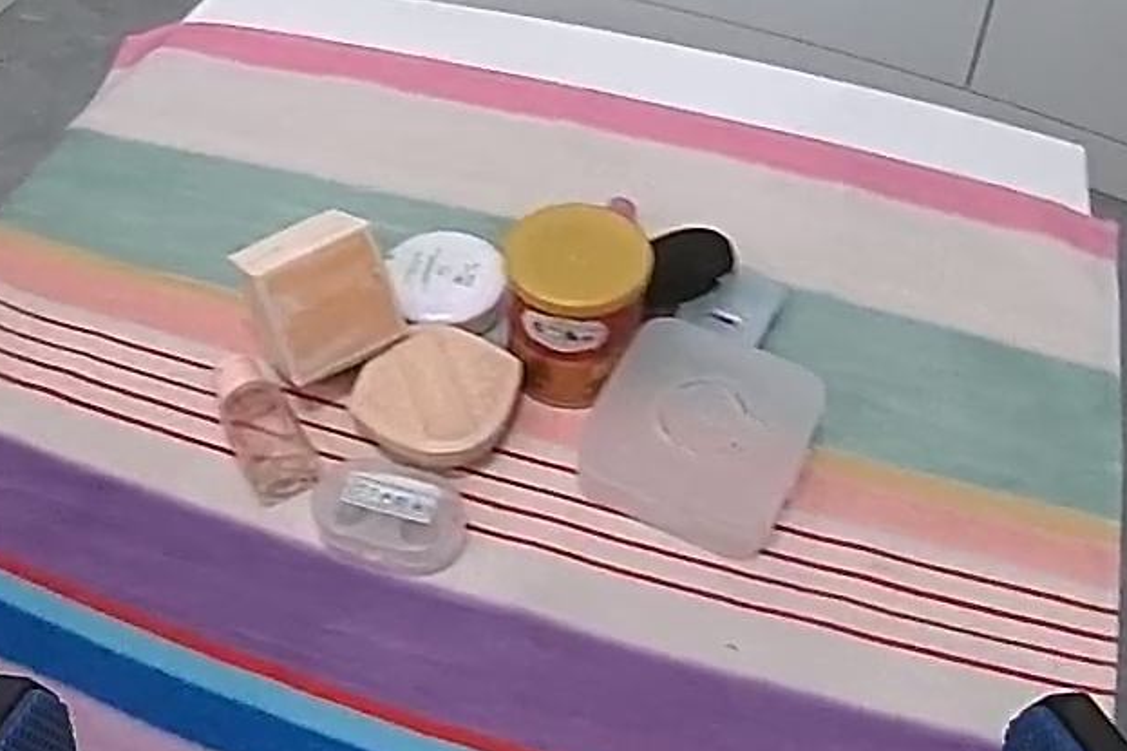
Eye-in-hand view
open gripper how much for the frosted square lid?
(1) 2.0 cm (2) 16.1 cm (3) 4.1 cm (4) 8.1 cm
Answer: 4
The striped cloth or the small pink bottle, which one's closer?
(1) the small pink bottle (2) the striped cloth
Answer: 2
